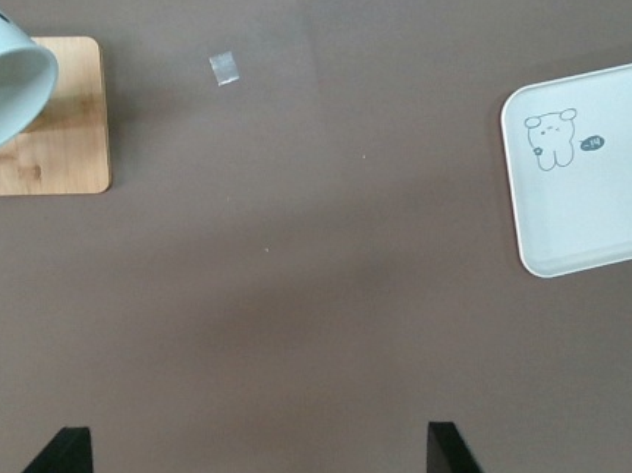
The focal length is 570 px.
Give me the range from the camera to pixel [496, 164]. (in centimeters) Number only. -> 63
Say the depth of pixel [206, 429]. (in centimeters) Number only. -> 67
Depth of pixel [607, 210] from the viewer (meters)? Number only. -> 0.66
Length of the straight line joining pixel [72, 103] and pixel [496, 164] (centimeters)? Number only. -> 46
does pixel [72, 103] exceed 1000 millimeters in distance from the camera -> No
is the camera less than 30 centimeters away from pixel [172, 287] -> No
